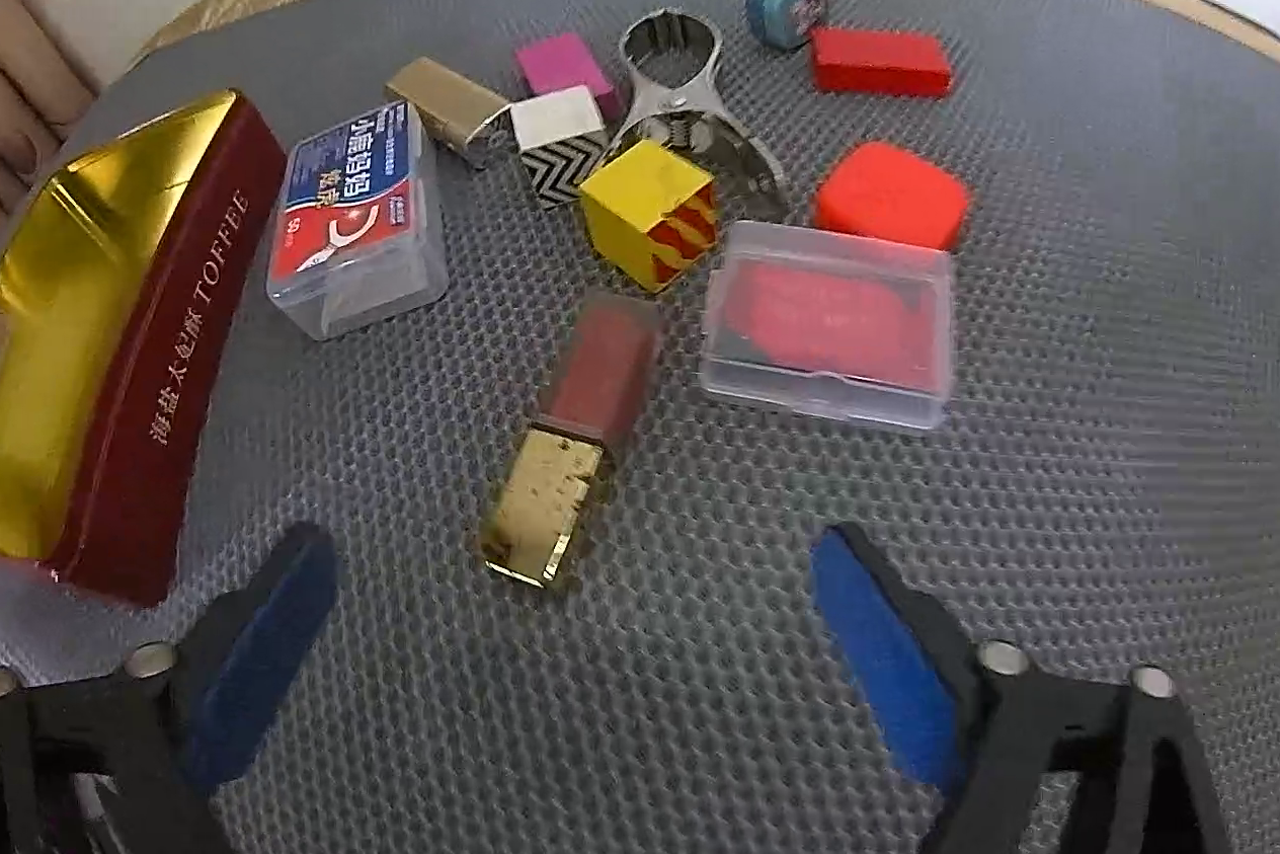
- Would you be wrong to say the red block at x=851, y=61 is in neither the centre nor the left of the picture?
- no
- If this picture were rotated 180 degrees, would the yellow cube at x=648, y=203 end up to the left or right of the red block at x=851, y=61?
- right
